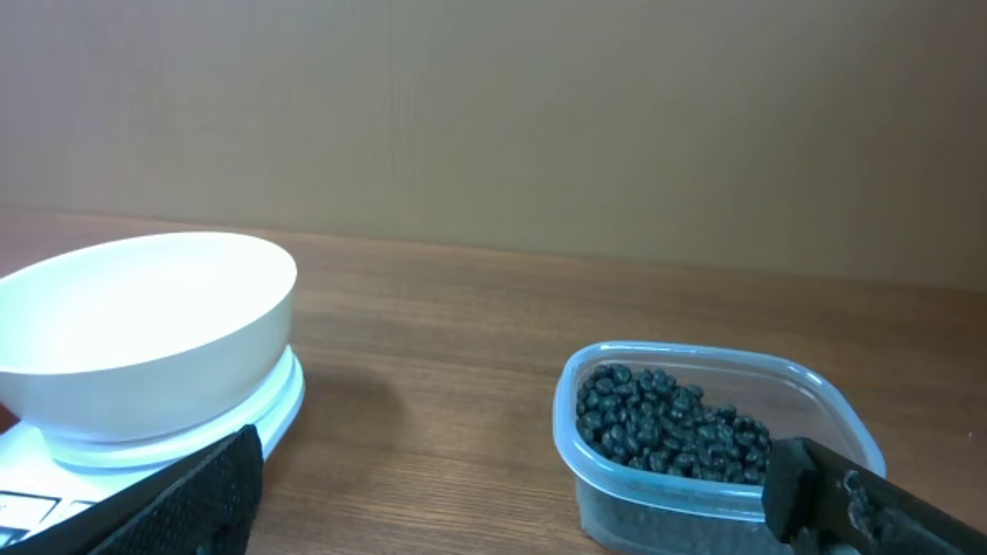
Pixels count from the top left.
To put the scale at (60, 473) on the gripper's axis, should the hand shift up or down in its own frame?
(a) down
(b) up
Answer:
a
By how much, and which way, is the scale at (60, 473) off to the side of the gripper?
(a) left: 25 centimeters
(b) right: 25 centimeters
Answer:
a
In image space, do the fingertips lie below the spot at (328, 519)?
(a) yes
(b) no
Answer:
b
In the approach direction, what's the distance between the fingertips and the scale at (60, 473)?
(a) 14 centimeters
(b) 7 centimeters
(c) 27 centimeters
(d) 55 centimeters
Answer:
a
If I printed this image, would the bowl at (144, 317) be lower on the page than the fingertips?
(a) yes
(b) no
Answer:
b
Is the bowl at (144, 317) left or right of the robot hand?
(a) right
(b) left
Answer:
b
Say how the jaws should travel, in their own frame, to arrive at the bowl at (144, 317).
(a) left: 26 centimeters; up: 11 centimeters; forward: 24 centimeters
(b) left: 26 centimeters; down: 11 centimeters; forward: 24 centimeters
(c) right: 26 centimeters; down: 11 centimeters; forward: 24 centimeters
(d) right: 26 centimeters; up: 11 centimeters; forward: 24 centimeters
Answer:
b
